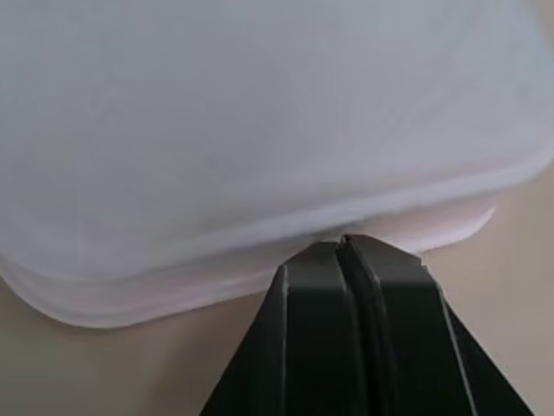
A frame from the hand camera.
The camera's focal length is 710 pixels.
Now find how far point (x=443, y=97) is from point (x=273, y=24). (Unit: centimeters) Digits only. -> 2.7
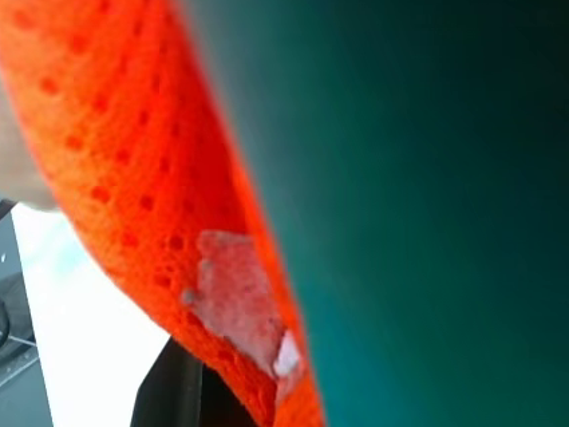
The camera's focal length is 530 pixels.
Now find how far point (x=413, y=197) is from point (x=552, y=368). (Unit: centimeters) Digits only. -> 2.7
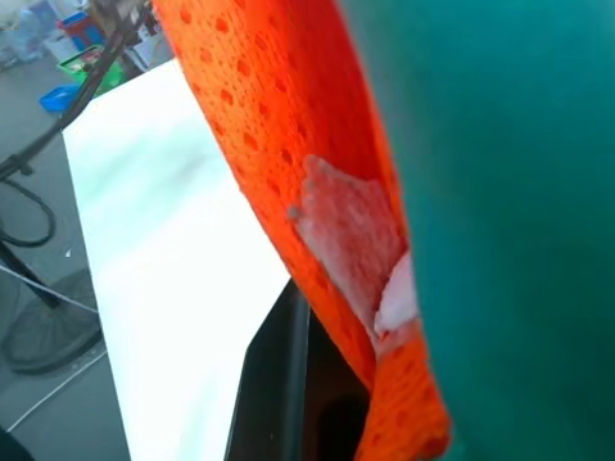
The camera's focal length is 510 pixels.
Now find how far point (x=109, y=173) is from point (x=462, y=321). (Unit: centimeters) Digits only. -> 47.6
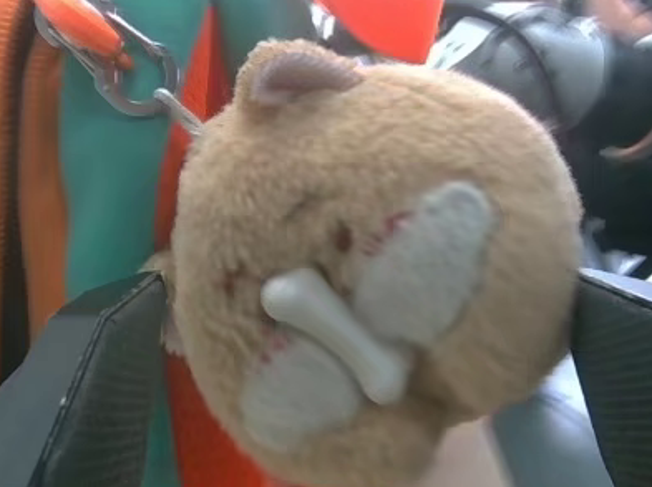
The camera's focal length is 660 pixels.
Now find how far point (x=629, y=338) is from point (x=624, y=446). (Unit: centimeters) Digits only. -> 1.4
